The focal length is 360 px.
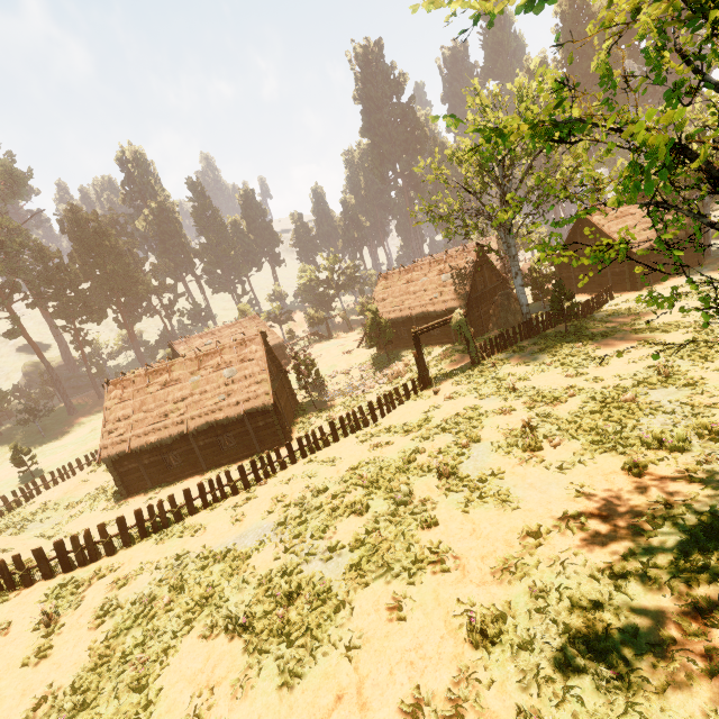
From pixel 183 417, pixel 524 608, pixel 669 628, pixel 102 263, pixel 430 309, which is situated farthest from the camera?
pixel 102 263

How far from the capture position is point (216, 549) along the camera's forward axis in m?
12.9

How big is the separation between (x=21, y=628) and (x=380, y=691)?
39.7ft

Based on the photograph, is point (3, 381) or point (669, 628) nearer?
point (669, 628)

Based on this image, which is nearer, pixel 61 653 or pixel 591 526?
pixel 591 526

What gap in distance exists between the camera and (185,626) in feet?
33.3

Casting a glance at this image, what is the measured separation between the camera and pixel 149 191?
7762cm

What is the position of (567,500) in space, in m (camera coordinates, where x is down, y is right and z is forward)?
(3.61, 5.34, 9.21)

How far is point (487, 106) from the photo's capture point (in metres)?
20.1

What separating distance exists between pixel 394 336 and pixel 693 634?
111 ft

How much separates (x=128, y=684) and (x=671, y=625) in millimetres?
11772

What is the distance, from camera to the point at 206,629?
31.7 ft

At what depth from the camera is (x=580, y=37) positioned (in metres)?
62.5

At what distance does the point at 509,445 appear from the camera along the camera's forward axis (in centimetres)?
1280

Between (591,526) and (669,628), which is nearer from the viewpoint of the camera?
(669,628)

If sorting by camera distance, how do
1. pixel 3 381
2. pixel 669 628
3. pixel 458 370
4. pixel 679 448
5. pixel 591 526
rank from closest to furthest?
pixel 669 628
pixel 591 526
pixel 679 448
pixel 458 370
pixel 3 381

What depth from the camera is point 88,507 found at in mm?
25719

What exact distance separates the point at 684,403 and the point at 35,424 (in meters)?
69.0

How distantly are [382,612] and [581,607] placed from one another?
4170mm

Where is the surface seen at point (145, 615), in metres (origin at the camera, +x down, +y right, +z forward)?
(7.67, -6.42, 10.79)

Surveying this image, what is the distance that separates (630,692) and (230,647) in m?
8.41

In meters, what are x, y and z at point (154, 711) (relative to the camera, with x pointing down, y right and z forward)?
(7.97, -4.64, 8.13)

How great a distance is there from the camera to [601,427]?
38.1ft
